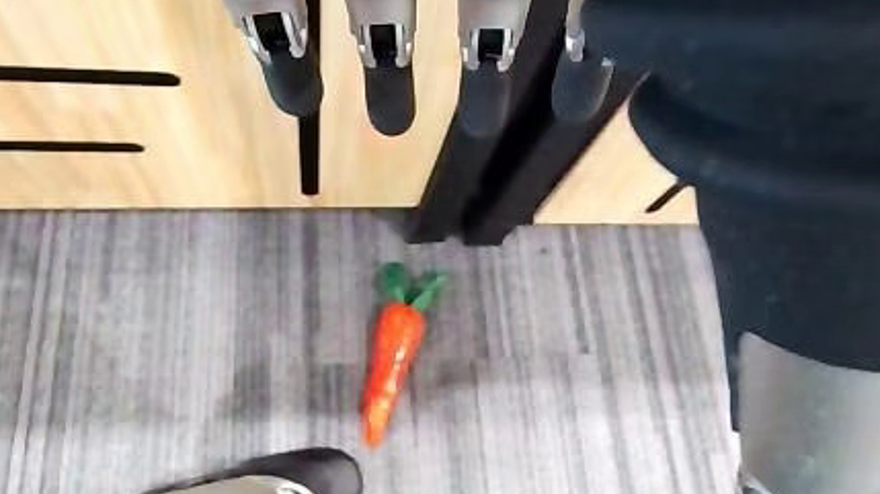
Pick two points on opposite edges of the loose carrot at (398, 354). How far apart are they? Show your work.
Actual size ~ 18.5 cm
Edge pixels: (389, 429), (410, 271)
Size in pixels = sqrt((410 - 389)**2 + (429 - 271)**2) = 159 px
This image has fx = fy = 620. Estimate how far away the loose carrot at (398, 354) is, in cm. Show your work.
Depth = focal length * actual size / size in pixels = 620 * 18.5 / 159 = 72.1 cm
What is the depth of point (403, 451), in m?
0.659
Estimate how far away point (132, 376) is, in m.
0.630
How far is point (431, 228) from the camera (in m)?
0.717
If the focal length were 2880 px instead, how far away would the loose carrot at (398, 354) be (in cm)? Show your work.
Depth = focal length * actual size / size in pixels = 2880 * 18.5 / 159 = 335.1 cm
